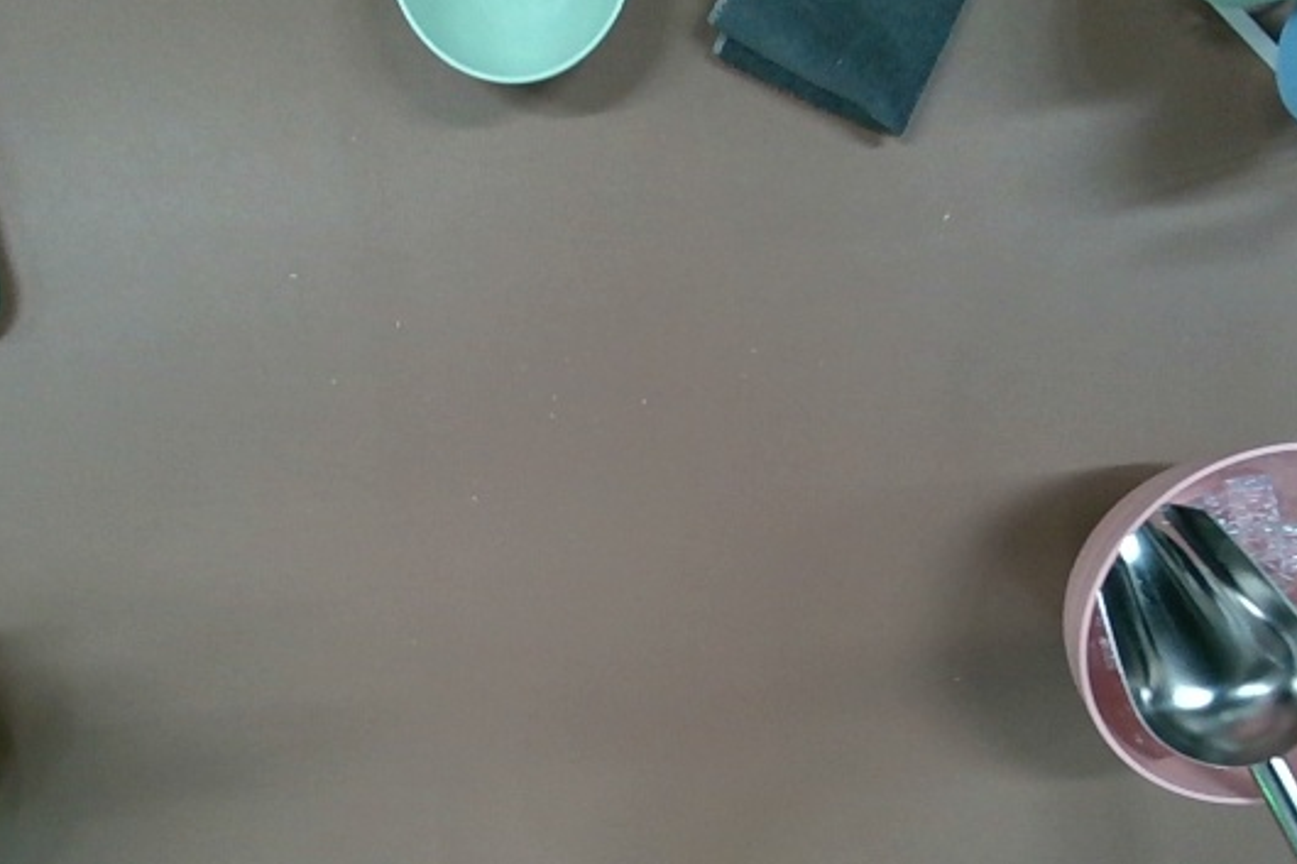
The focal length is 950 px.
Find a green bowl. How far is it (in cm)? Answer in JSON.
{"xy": [505, 30], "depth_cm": 50.4}
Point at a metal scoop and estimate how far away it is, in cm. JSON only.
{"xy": [1229, 679], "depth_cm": 51.7}
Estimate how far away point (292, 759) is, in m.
0.635
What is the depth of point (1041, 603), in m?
0.588
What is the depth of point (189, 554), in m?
0.599
